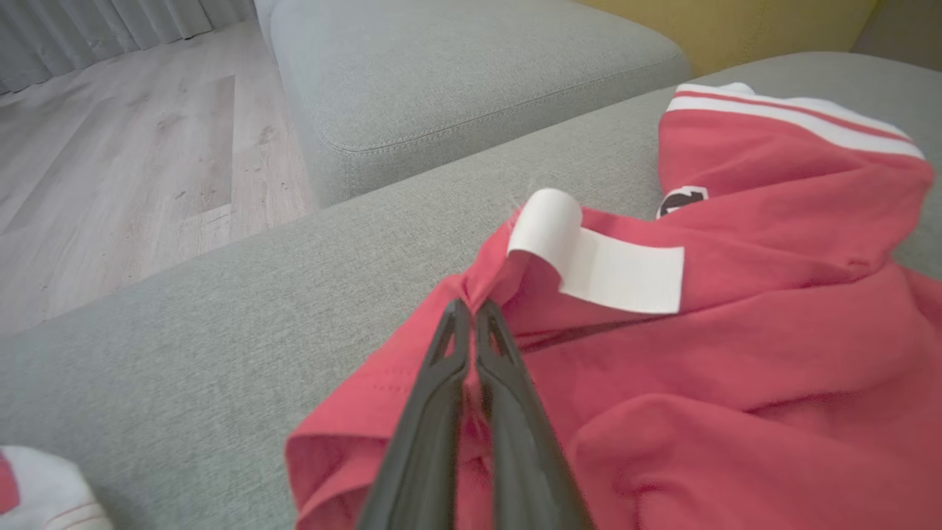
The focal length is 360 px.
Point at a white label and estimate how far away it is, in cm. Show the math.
Pixel: (603, 266)
Opposite edges: (517, 221), (681, 297)
Span in pixels = √((681 - 517)² + (297 - 221)²) = 181 px
Real span ≈ 5.5 cm
Depth = focal length · real span / span in pixels = 360 · 5.5 / 181 = 10.9 cm
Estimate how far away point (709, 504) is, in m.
0.09
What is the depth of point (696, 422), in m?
0.10
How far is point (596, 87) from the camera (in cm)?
45.2
